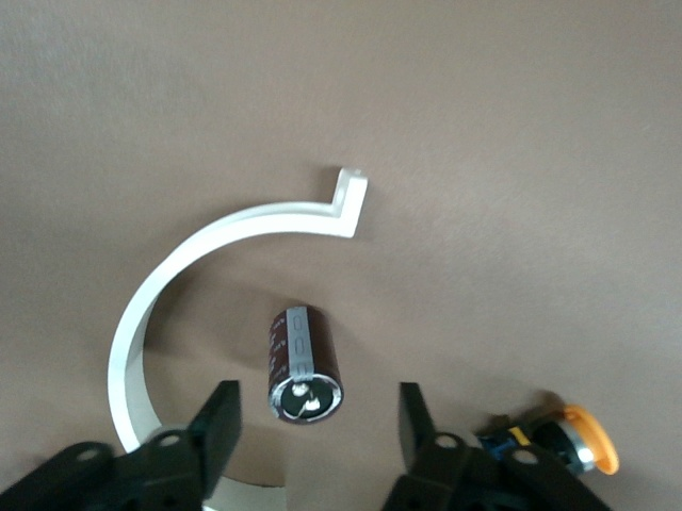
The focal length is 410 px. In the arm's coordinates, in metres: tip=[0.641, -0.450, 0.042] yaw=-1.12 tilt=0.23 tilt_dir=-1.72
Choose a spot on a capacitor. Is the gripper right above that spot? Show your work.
Capacitor: pixel (304, 363)
Spot straight below the gripper: (318, 416)
Gap right in the image ≈ -0.005 m
Gap up in the image ≈ 0.026 m
Image right, in the arm's axes = (cos(yaw), sin(yaw)) = (cos(-1.12), sin(-1.12)) = (0.436, -0.900)
Image up, in the arm's axes = (-sin(yaw), cos(yaw)) = (0.900, 0.436)
Move = gap right * image right + gap up * image up = -0.005 * (0.436, -0.900) + 0.026 * (0.900, 0.436) = (0.021, 0.016) m
Goal = tip + move = (0.641, -0.450) + (0.021, 0.016) = (0.662, -0.434) m
Distance to move = sqrt(0.021^2 + 0.016^2) = 0.026 m
Lined up (within 0.02 m)? 0.026 >= 0.02, so no
